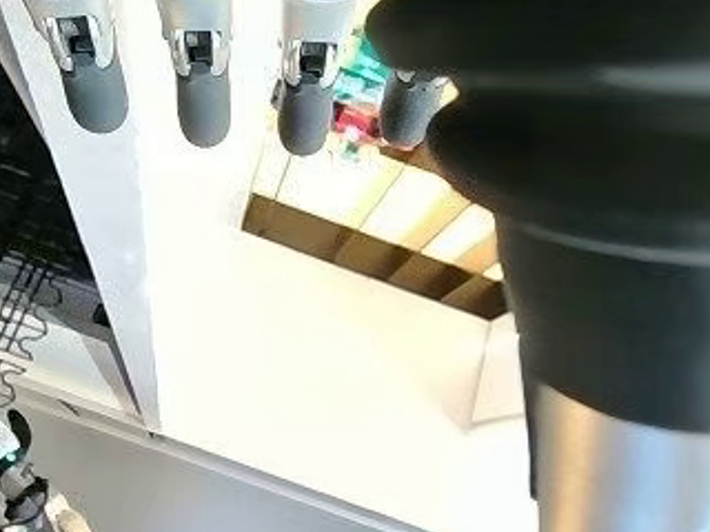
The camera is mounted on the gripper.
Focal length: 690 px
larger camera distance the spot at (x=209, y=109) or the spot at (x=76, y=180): The spot at (x=76, y=180)
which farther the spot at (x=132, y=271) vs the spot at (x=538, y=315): The spot at (x=132, y=271)
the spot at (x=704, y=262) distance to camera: 6.8 cm
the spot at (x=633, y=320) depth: 7.7 cm
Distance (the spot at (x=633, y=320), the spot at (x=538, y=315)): 1.1 cm
